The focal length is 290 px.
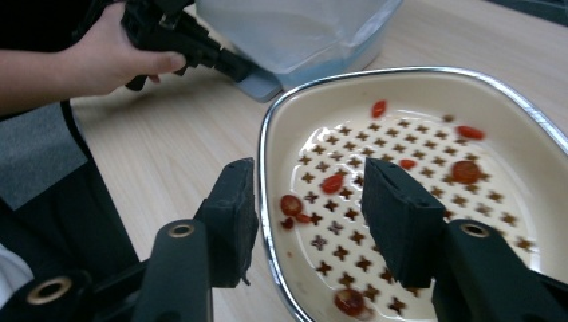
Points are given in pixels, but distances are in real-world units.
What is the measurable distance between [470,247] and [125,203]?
0.978ft

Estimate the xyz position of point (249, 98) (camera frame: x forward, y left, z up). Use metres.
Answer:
(0.363, 0.042, 0.077)

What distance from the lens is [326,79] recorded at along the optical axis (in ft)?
0.579

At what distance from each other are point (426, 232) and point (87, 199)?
1.314ft

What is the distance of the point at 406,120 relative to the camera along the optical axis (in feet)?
0.598

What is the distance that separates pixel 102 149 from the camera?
1.083ft

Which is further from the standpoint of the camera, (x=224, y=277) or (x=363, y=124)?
(x=363, y=124)

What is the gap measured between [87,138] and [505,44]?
549 millimetres

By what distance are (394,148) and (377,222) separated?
0.093m

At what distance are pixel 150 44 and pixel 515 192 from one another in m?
0.320

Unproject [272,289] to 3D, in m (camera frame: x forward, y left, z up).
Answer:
(0.227, 0.009, -0.100)

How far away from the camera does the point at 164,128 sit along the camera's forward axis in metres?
0.343

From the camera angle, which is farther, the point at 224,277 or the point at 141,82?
the point at 141,82

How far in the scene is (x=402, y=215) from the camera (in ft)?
0.244

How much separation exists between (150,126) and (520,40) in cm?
49.7

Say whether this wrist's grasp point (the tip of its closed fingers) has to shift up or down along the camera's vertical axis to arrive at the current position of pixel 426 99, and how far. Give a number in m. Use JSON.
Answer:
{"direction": "up", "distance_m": 0.044}

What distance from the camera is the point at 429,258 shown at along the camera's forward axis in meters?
0.074

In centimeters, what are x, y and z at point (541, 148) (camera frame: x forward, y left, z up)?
(13.9, -12.5, 0.6)

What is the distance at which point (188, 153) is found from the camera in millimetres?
317

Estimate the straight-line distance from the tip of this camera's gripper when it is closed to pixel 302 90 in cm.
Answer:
7.8

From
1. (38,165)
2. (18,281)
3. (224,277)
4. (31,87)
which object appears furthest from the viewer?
(38,165)

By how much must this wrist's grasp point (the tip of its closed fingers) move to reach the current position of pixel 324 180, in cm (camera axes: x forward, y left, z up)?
(5.1, -1.4, -0.5)

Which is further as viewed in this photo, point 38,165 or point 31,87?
point 38,165

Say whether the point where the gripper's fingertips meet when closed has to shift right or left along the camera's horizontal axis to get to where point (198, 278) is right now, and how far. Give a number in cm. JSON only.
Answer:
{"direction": "left", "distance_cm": 2.5}

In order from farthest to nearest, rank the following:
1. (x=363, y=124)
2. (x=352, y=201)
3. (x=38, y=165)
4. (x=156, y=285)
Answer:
(x=38, y=165)
(x=363, y=124)
(x=352, y=201)
(x=156, y=285)

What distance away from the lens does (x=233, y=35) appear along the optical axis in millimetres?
308

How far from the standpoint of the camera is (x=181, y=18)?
0.304 m
